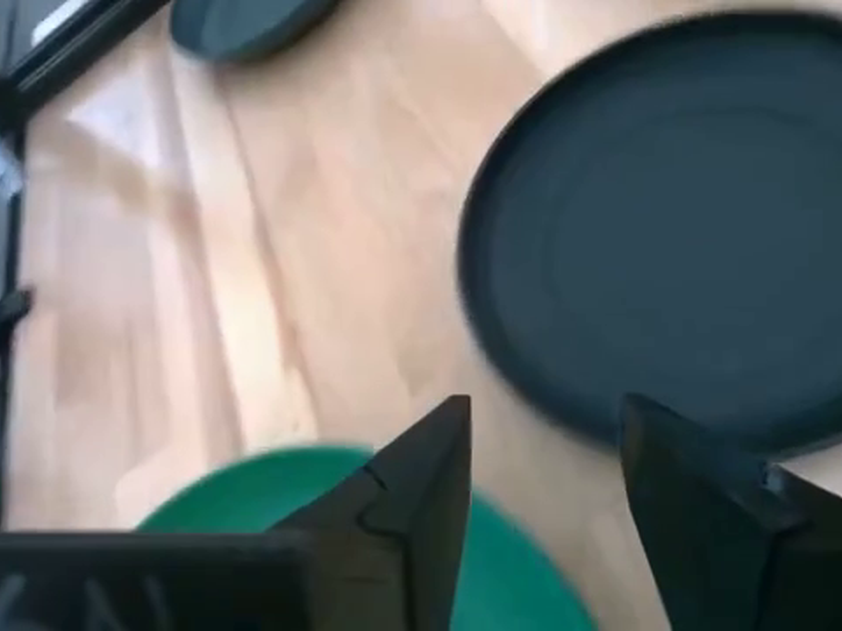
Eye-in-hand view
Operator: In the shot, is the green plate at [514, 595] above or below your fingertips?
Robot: Below.
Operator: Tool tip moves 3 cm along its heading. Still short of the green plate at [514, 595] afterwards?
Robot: Yes.
